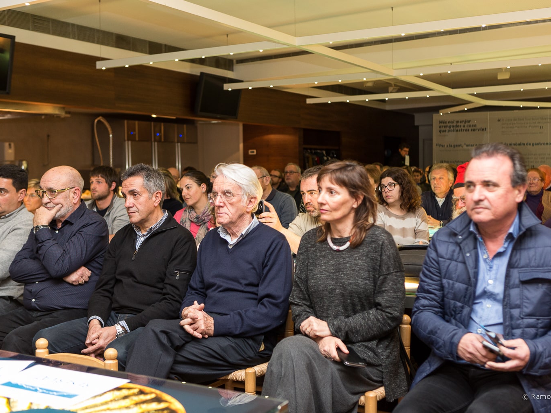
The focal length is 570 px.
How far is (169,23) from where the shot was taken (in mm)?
8100

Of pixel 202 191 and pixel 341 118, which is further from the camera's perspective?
pixel 341 118

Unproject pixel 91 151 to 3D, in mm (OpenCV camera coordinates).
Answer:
(-3008, -901, 9441)

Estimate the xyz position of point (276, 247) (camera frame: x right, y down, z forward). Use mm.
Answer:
(5, 192, 2667)

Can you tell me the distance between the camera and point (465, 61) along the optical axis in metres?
9.54

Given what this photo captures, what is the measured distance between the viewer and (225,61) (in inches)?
426

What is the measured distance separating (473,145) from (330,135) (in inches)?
135

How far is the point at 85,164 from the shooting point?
9.34m

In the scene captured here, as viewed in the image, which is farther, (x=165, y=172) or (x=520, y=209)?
(x=165, y=172)

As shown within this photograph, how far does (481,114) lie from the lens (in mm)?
13388

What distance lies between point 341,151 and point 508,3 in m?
7.33

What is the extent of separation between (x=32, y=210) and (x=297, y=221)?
119 inches

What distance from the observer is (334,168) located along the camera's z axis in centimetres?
237

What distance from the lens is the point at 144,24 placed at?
27.0ft

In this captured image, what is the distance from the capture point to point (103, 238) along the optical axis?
340 centimetres

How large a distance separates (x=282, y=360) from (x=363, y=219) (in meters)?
0.66

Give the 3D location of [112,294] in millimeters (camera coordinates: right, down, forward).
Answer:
(-898, 482, 3165)

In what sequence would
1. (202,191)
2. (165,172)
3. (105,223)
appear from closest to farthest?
(105,223)
(202,191)
(165,172)

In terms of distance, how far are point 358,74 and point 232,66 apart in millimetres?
3237

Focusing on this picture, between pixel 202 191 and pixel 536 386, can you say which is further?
pixel 202 191

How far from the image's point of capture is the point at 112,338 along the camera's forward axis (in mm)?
2852

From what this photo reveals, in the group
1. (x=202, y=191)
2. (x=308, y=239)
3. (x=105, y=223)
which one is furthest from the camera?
(x=202, y=191)

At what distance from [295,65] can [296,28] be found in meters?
2.27
